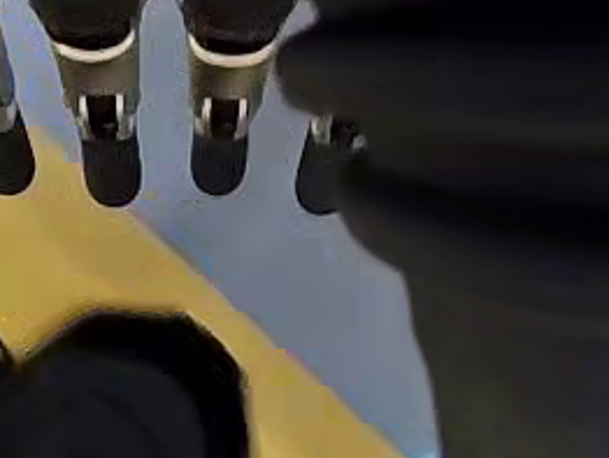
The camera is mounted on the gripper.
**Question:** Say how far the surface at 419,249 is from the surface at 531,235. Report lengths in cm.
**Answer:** 1 cm

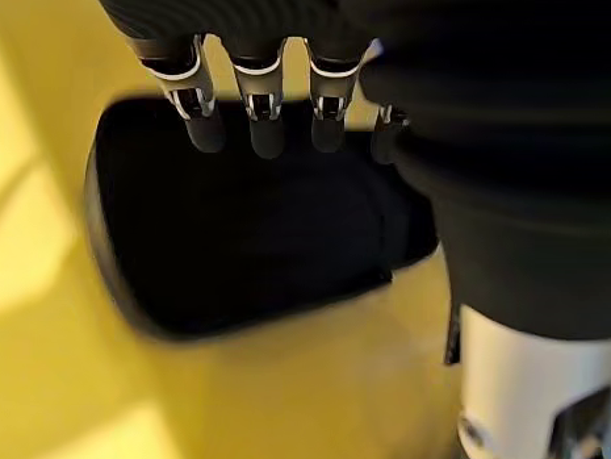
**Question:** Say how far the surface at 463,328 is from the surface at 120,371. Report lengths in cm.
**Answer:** 18 cm

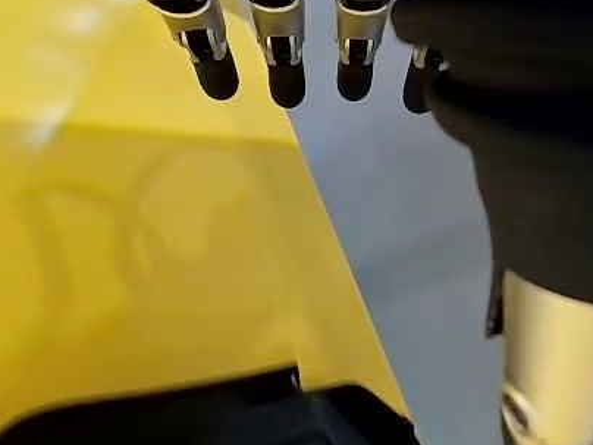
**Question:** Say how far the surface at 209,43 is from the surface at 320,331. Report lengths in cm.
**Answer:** 31 cm

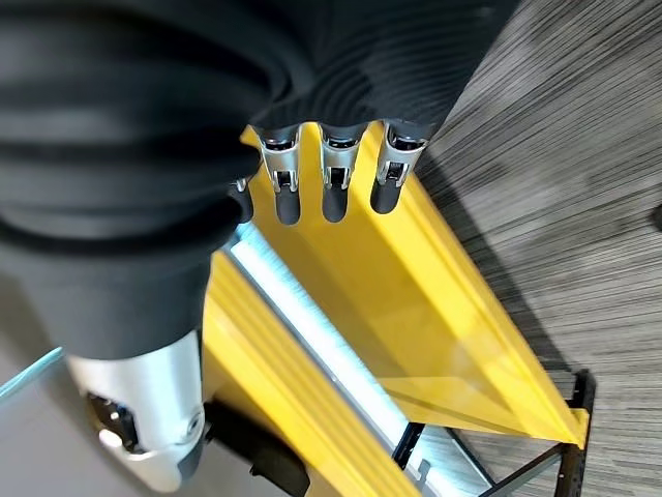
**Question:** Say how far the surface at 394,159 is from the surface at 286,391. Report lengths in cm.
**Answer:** 26 cm

